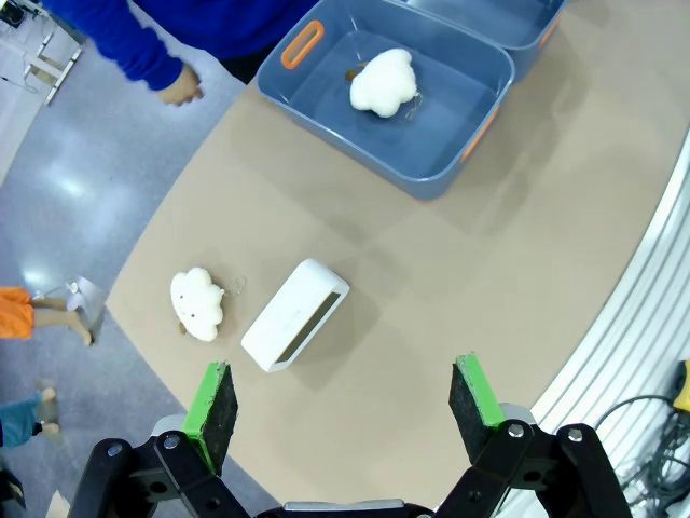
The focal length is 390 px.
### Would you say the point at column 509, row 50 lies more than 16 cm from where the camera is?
yes

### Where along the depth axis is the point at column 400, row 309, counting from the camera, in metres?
0.463 m from the camera.

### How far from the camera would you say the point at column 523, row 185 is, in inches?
Close to 17.4 in.

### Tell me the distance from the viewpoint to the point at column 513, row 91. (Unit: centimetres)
The camera is 45.8 cm from the point at column 513, row 91.

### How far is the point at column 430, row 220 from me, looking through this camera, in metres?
About 0.467 m from the camera.

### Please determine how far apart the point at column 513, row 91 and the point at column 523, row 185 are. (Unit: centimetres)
Just about 13.7 cm.

